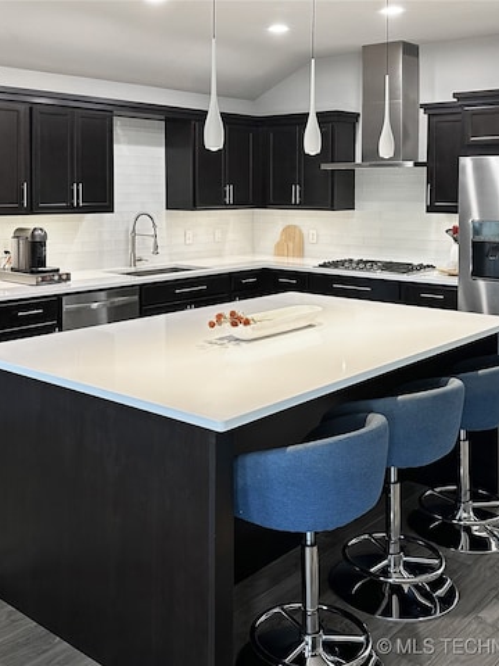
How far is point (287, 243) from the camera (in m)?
7.18
